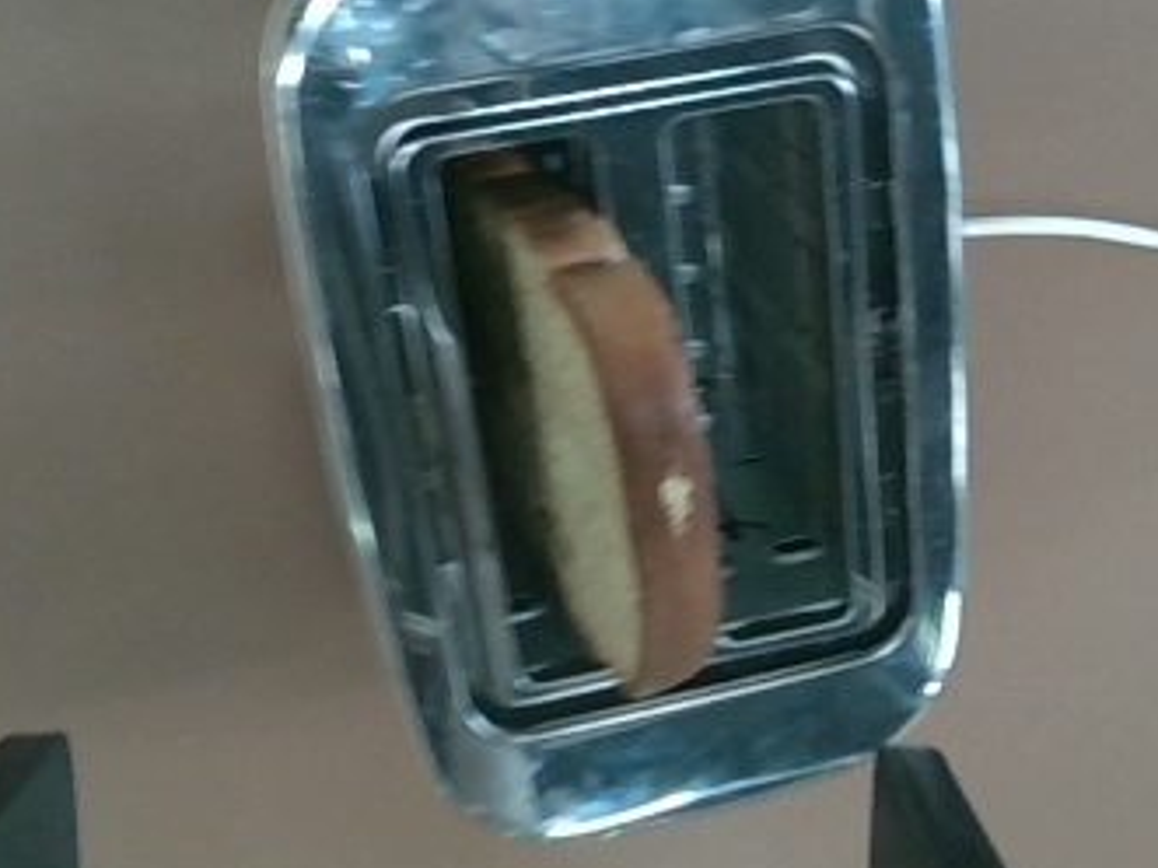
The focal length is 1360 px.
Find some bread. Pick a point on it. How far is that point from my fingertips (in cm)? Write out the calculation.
Where the fingertips would meet: pixel (490, 775), depth ≈ 16.4 cm
Bread: pixel (596, 453), depth ≈ 27.6 cm
Ahead = object depth − fingertip depth = 27.6 − 16.4 = 11.2 cm
Right of the fingertips ≈ 1.4 cm
Down from the fingertips ≈ -2.5 cm
Total distance = √(ahead² + right² + down²) = √(11.2² + 1.4² + (-2.5)²) = 11.6 cm
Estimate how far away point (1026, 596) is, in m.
0.59
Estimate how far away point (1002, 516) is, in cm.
57.0
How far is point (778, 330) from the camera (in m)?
0.35
